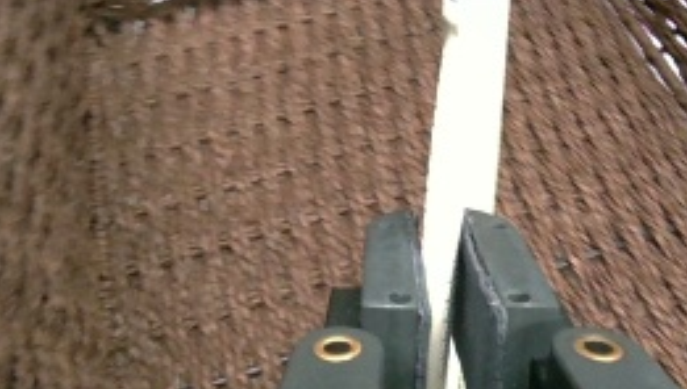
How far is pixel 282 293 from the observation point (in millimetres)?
212

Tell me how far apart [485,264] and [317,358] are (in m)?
0.030

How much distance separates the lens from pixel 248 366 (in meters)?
0.198

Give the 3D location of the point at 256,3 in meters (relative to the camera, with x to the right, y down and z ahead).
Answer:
(-0.042, -0.092, 0.286)

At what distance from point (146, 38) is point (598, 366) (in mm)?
263

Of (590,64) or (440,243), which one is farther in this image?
(590,64)

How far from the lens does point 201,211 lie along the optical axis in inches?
9.08

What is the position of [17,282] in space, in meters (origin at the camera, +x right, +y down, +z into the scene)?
(-0.081, 0.022, 0.146)

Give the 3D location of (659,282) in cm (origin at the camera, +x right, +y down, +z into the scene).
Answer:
(11.8, 3.3, 20.5)

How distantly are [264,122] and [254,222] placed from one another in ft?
0.158

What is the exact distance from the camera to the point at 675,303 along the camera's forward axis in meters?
0.201

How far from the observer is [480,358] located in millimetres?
79

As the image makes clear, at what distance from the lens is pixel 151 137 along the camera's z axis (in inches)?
9.84

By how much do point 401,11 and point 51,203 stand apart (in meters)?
0.178

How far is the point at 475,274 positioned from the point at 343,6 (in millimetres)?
224

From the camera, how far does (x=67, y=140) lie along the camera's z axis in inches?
8.50

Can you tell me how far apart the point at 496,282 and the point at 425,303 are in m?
0.010

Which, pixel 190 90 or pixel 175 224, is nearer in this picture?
pixel 175 224

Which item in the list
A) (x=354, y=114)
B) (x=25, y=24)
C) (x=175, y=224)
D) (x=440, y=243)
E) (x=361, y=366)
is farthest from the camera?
(x=354, y=114)

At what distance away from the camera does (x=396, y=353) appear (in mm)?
76

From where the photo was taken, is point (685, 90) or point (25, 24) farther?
point (685, 90)

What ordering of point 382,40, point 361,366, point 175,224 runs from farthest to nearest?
1. point 382,40
2. point 175,224
3. point 361,366

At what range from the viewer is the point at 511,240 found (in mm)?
90
